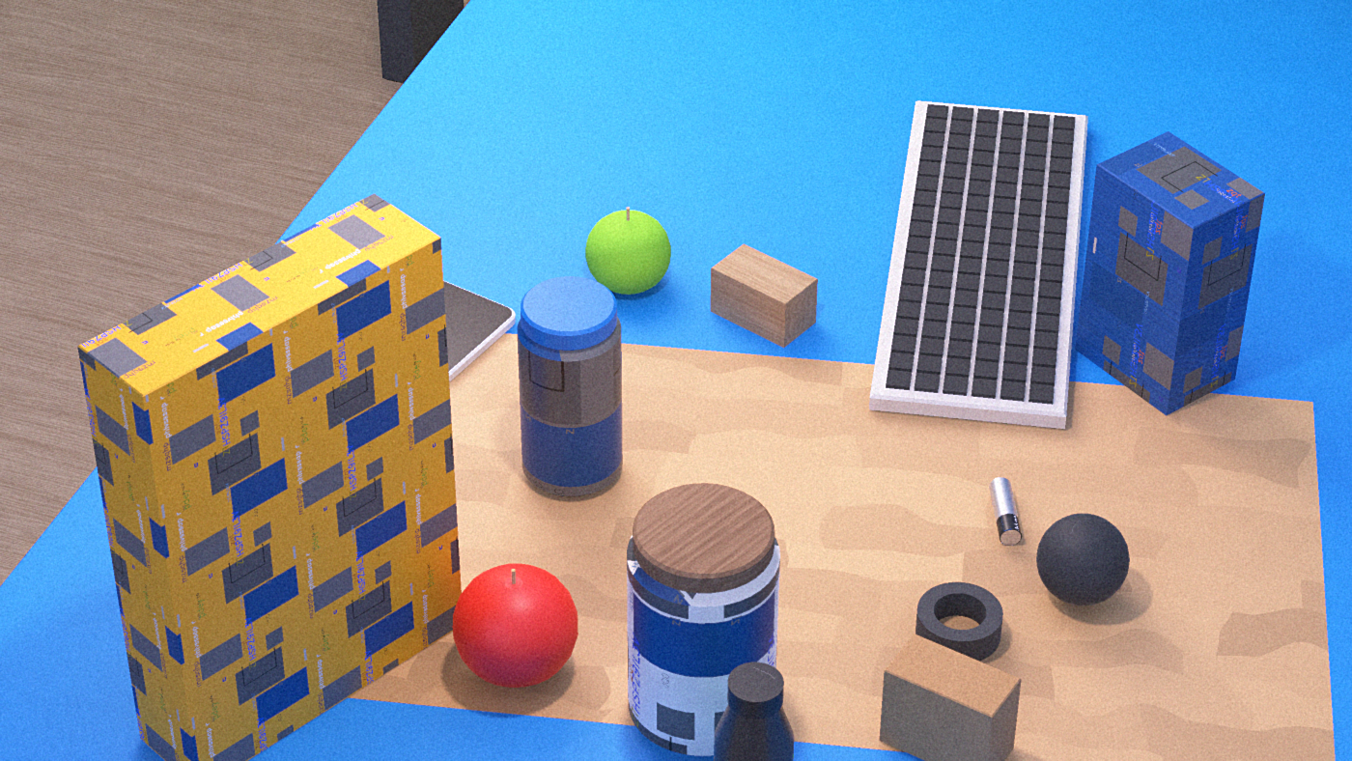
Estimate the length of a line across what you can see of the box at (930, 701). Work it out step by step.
Physical span ≈ 8.2 cm
Opposite edges: (883, 682), (1014, 737)
Span in pixels = √((1014 − 883)² + (737 − 682)²) = 142 px
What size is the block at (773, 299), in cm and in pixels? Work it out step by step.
Physical span ≈ 8.0 cm
Opposite edges: (711, 269), (815, 320)
Span in pixels = √((815 − 711)² + (320 − 269)²) = 116 px
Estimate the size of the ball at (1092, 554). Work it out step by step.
Physical span ≈ 5.5 cm
Opposite edges: (1041, 580), (1123, 539)
Span in pixels = √((1123 − 1041)² + (580 − 539)²) = 92 px
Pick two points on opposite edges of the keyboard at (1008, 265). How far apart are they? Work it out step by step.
Physical span ≈ 12.9 cm
Opposite edges: (892, 254), (1076, 272)
Span in pixels = √((1076 − 892)² + (272 − 254)²) = 185 px
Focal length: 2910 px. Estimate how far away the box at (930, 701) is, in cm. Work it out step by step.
Depth = focal length × physical span / span in pixels = 2910 × 8.2 / 142 = 168.0 cm
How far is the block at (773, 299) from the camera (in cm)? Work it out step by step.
Depth = focal length × physical span / span in pixels = 2910 × 8.0 / 116 = 200.7 cm
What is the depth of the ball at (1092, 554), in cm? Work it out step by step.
Depth = focal length × physical span / span in pixels = 2910 × 5.5 / 92 = 174.0 cm
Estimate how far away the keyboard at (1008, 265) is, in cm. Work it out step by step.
Depth = focal length × physical span / span in pixels = 2910 × 12.9 / 185 = 202.9 cm
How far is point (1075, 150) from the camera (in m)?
2.152
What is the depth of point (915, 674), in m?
1.663
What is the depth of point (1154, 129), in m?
2.198
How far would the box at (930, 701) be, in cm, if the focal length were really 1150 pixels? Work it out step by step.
Depth = focal length × physical span / span in pixels = 1150 × 8.2 / 142 = 66.4 cm
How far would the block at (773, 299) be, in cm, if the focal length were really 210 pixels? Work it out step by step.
Depth = focal length × physical span / span in pixels = 210 × 8.0 / 116 = 14.5 cm
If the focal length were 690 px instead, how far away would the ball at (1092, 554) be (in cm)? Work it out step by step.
Depth = focal length × physical span / span in pixels = 690 × 5.5 / 92 = 41.2 cm
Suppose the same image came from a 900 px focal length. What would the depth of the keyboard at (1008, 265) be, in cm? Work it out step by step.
Depth = focal length × physical span / span in pixels = 900 × 12.9 / 185 = 62.8 cm
